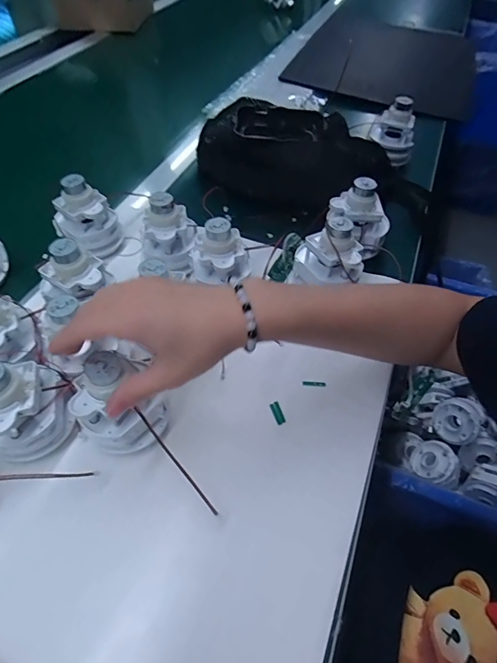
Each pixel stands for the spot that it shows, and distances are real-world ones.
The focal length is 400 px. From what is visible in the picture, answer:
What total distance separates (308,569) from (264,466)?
0.089 meters

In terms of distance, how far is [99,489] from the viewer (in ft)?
1.031

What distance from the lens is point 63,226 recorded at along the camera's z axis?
0.446 metres

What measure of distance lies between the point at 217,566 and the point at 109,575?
0.084m

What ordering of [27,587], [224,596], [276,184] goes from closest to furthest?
[27,587]
[224,596]
[276,184]

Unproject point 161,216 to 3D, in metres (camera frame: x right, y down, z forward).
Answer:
(-0.088, -0.116, 0.405)

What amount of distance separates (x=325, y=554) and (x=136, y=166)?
61.21 inches

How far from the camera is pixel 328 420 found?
14.33 inches

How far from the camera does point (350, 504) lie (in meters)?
0.344

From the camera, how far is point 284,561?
1.068 ft

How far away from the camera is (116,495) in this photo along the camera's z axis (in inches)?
12.54

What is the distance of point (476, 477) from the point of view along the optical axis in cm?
59.4

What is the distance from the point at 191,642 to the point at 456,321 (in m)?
0.308

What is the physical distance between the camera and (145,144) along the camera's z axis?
1.445 meters

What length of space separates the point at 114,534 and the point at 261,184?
0.425 meters

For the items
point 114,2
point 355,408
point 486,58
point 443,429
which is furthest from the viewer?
point 486,58

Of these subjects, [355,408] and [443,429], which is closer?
[355,408]

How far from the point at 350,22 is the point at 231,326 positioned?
1.171 m

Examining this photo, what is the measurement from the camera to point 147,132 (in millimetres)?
1396

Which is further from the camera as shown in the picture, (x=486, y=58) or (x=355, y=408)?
(x=486, y=58)

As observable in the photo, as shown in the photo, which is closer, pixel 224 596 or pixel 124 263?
pixel 224 596

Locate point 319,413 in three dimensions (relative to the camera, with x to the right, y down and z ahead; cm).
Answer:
(6.6, 7.7, 36.6)

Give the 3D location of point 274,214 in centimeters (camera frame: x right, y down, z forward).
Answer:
(3.4, -15.5, 53.4)
